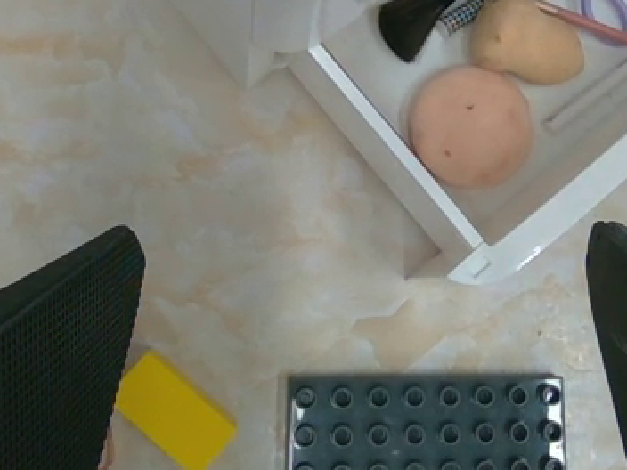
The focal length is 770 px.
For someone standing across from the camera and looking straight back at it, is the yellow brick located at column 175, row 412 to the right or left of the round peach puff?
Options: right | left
right
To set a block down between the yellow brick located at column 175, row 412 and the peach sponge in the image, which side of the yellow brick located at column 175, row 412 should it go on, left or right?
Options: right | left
right
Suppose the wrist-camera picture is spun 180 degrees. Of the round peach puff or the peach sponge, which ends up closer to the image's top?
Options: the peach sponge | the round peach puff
the round peach puff
